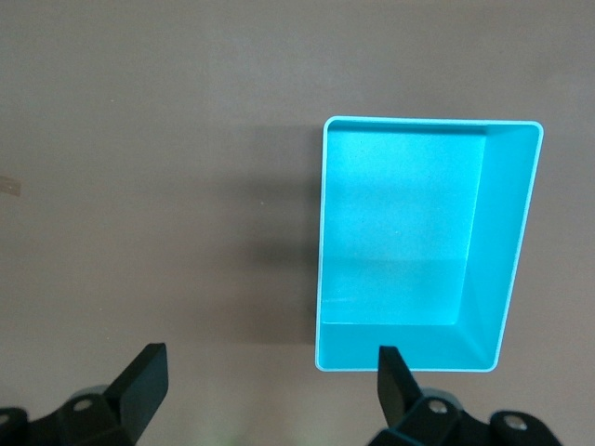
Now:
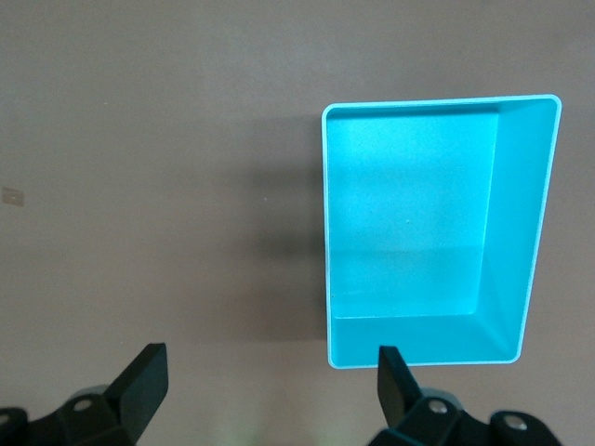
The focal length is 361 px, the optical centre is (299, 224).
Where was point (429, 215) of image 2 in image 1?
[418, 227]
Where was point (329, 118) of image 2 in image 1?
[330, 129]
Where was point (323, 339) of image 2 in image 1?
[311, 343]
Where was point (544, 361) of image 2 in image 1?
[518, 373]
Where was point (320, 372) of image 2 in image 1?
[305, 375]
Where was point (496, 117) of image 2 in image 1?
[484, 139]
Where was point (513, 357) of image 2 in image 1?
[491, 366]
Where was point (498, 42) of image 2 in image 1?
[489, 70]
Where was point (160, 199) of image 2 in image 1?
[159, 197]
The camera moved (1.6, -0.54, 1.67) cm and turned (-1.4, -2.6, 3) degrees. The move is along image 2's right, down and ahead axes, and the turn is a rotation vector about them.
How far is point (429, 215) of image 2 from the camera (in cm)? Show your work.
In image 1: (418, 227)
Lens distortion: small
With the camera's turn undone = (418, 227) rotated by (1.4, 2.6, -3) degrees = (436, 211)
Disparity in x = 436 - 429 = 7 px, too small to triangulate
Depth: about 49.5 cm
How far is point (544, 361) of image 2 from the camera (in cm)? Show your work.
In image 1: (518, 373)
Lens distortion: small
With the camera's turn undone = (518, 373) rotated by (1.4, 2.6, -3) degrees = (546, 355)
Disparity in y = 355 - 361 = -6 px, too small to triangulate
Depth: about 56.5 cm
